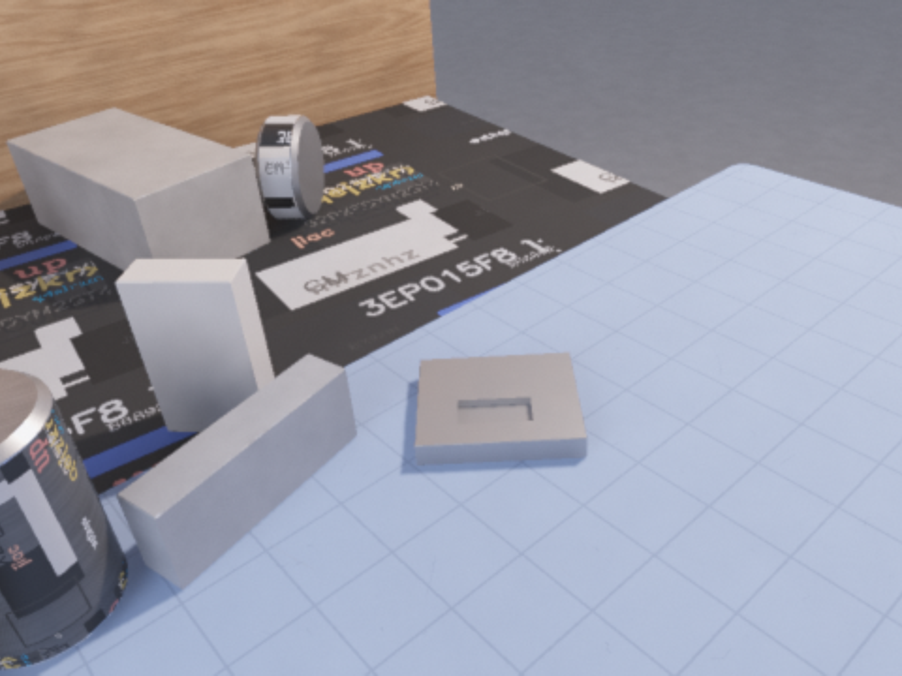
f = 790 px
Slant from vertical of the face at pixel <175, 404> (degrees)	0
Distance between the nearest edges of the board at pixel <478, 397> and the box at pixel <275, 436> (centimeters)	3.5
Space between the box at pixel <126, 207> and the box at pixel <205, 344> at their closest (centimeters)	14.5
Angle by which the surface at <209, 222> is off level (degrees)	90
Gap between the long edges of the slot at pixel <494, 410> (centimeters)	2.0
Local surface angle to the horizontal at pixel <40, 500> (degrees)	90
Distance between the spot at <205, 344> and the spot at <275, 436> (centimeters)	7.1
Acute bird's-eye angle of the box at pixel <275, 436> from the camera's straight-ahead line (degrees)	38
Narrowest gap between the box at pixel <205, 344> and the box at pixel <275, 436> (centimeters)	1.8
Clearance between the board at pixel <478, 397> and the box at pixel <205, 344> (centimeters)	8.3
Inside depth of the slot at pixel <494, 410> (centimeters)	0.5
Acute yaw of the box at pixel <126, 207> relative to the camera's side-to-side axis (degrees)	42
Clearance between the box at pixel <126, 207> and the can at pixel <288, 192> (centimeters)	0.8
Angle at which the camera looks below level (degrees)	35
